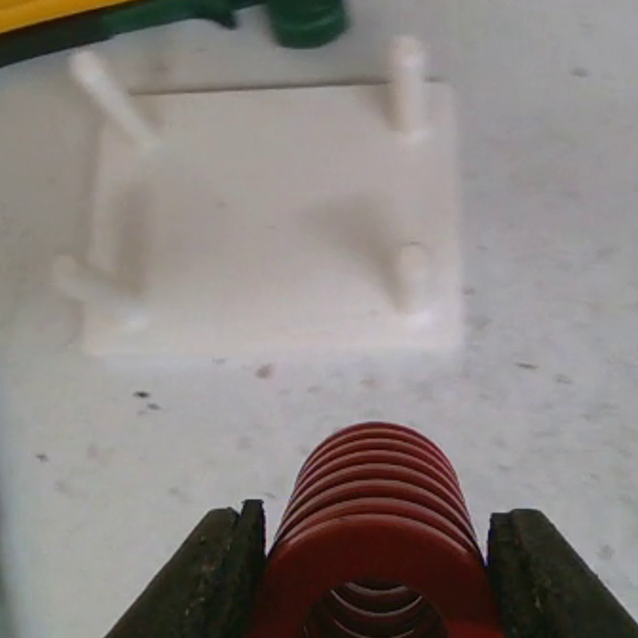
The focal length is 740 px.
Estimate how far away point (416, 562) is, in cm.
8.0
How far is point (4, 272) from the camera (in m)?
0.333
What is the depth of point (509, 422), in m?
0.302
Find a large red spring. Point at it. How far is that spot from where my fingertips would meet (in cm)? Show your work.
Where the fingertips would meet: pixel (384, 552), depth ≈ 9.5 cm
Large red spring: pixel (376, 633), depth ≈ 9.1 cm
Forward = object depth − fingertip depth = 9.1 − 9.5 = -0.4 cm
Right of the fingertips ≈ -0.1 cm
Down from the fingertips ≈ 0.9 cm
Total distance = √(forward² + right² + down²) = √((-0.4)² + (-0.1)² + 0.9²) = 1.0 cm
